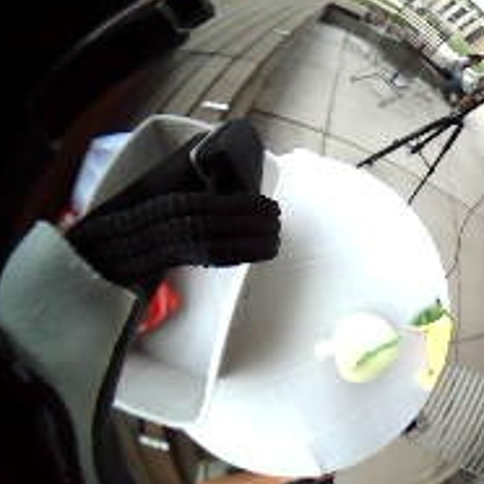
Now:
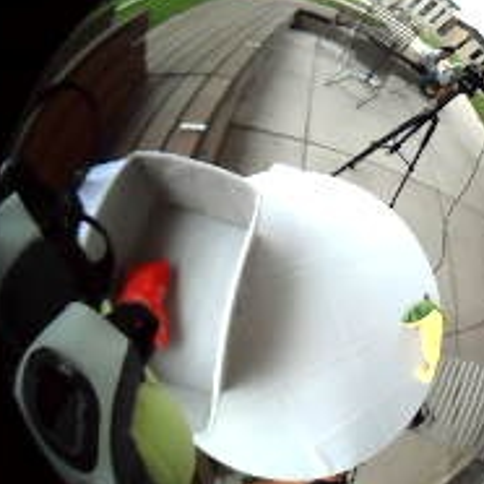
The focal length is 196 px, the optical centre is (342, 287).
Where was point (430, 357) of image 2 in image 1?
[435, 364]
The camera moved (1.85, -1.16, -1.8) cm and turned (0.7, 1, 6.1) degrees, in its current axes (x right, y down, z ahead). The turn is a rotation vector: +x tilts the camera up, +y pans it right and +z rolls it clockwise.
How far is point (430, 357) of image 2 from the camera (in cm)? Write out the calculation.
In image 1: (435, 364)
Lens distortion: too large to triangulate
Estimated depth ≈ 53.7 cm
